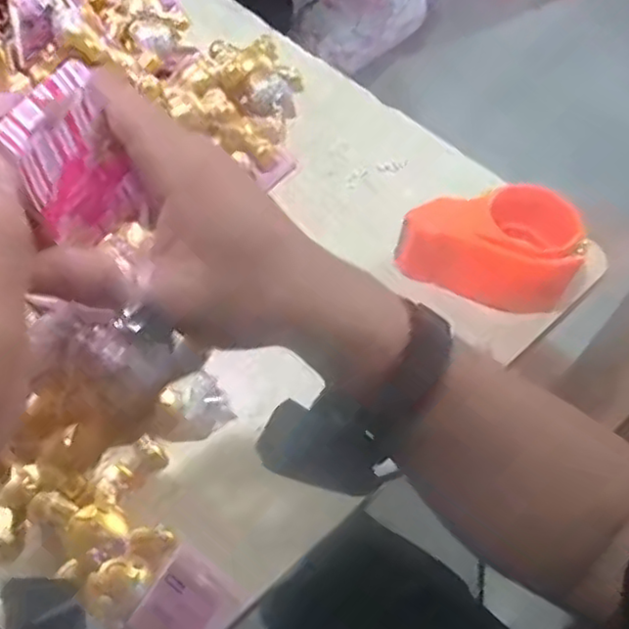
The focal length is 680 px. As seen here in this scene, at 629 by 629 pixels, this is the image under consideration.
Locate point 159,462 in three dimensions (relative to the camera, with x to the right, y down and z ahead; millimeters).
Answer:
(-115, 109, 493)

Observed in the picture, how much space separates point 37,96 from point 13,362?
0.09 m

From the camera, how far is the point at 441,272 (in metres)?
0.61

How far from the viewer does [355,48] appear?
184.3cm

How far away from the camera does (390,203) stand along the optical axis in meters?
0.68

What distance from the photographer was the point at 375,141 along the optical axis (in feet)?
2.35

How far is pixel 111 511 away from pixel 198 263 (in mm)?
258

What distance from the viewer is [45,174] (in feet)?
0.76

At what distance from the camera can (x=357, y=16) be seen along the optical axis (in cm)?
176.7

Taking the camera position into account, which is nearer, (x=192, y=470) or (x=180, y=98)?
(x=192, y=470)

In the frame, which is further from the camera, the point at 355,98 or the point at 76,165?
the point at 355,98

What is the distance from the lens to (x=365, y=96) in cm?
76.4

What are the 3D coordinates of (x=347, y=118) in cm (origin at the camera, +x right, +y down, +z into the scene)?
(3.3, -20.4, 73.4)

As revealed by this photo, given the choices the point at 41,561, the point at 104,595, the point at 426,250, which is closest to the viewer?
the point at 104,595

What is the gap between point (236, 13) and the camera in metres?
0.85

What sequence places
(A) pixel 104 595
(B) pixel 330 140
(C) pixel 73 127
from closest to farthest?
(C) pixel 73 127, (A) pixel 104 595, (B) pixel 330 140

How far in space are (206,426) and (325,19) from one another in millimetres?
1515

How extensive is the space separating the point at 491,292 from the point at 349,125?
249 millimetres

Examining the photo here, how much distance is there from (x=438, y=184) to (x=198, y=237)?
0.46 metres

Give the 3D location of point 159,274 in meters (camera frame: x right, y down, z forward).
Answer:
(-0.059, -0.015, 0.256)

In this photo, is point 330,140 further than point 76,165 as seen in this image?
Yes

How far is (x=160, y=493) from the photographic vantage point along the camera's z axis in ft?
1.57
